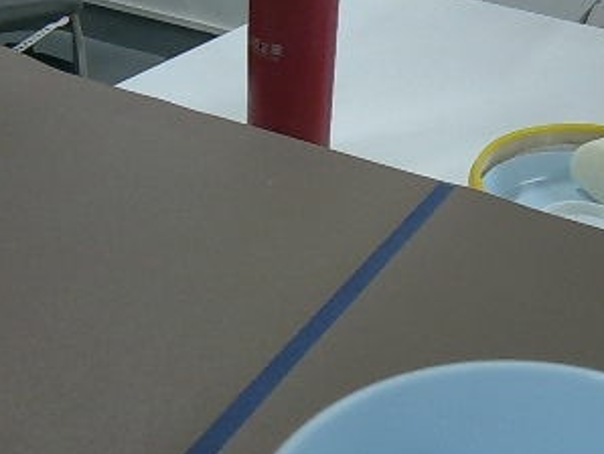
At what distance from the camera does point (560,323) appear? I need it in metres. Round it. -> I'd say 0.43 metres.
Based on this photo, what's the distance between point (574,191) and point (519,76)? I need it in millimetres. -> That's roughly 323 millimetres.
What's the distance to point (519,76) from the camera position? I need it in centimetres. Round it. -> Estimated at 98 centimetres.
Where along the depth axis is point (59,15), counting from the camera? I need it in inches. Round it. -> 83 inches.
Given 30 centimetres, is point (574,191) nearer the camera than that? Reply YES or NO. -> NO
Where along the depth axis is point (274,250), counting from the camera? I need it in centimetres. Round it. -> Its depth is about 47 centimetres.
